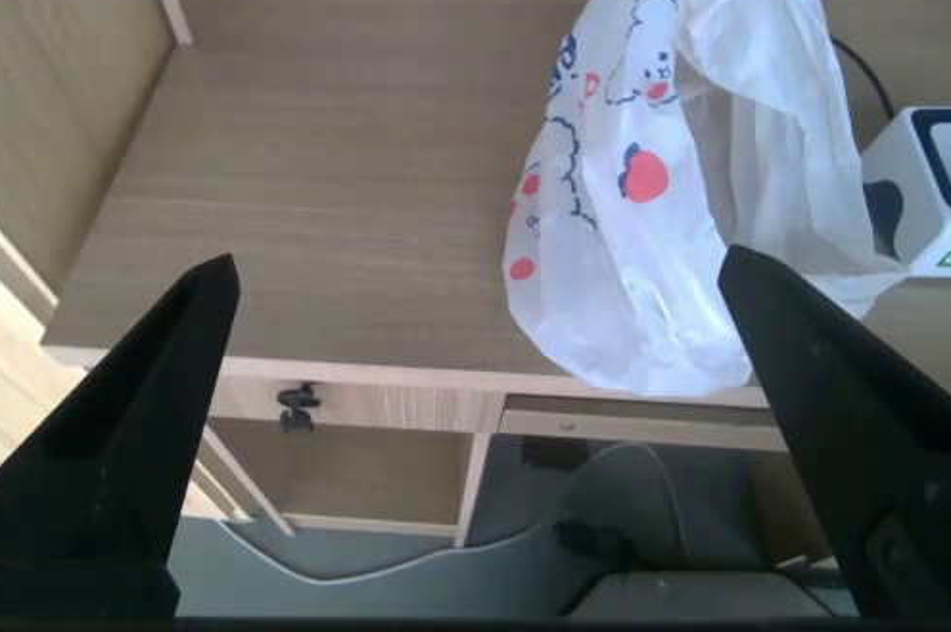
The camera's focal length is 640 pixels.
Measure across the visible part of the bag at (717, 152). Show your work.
Real size ≈ 24.4 cm
Endpoints: (510, 218), (848, 111)
Size in pixels = √((848 − 510)² + (218 − 111)²) = 355 px
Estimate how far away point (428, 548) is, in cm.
102.7
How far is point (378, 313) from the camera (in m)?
0.44
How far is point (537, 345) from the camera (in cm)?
38.8
